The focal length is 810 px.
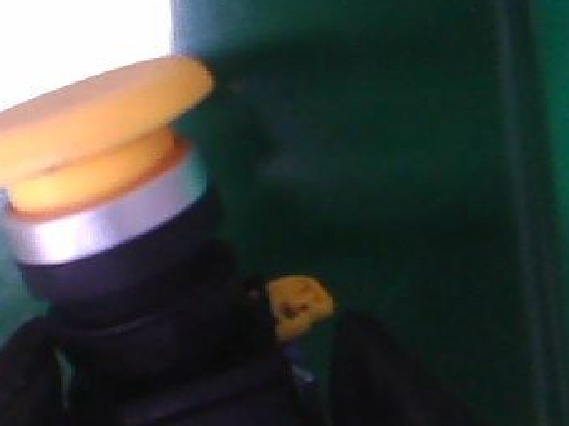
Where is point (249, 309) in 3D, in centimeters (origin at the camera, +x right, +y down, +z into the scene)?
(-0.4, 1.2, 10.0)

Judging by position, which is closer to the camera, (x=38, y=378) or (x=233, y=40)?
(x=38, y=378)

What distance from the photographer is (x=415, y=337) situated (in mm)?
172

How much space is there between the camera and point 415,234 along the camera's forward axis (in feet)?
0.55

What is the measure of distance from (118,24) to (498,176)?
81mm

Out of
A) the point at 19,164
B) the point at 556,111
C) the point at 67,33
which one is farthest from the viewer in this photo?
the point at 556,111

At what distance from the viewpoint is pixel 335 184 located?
166mm

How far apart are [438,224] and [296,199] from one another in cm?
2.9

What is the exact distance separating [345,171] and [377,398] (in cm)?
8.2

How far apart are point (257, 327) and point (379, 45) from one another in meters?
0.08

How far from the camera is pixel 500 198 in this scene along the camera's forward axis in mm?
168

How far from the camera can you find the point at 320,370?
0.10m

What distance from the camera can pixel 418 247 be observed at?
0.17 meters

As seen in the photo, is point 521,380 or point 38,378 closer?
point 38,378

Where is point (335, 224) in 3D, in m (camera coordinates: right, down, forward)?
(0.010, 0.002, 0.167)

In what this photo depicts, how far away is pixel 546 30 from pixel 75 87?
6.48 inches

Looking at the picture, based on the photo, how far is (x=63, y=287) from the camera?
9.3cm

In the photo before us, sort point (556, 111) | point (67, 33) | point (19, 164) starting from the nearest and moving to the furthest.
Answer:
point (19, 164) < point (67, 33) < point (556, 111)

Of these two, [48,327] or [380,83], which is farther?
[380,83]

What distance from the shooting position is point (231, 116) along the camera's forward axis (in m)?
0.16

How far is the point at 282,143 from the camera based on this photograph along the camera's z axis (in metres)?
0.16

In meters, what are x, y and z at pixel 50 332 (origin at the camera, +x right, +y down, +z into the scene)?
(-0.029, 0.015, 0.099)
